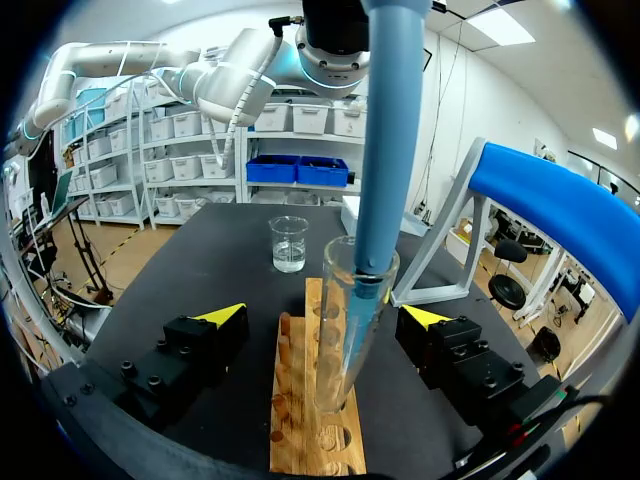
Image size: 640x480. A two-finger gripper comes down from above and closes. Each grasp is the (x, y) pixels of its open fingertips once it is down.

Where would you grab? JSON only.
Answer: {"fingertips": [[264, 238], [313, 238]]}

